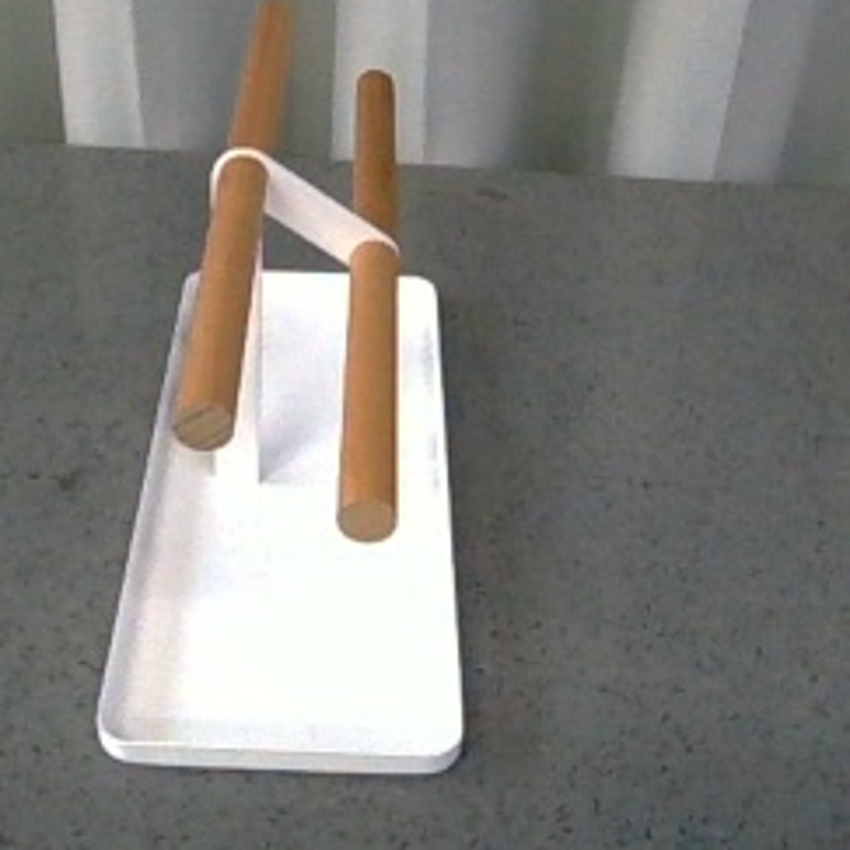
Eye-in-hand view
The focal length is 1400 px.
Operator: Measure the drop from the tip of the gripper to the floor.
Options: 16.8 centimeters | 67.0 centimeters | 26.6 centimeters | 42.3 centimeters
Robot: 26.6 centimeters
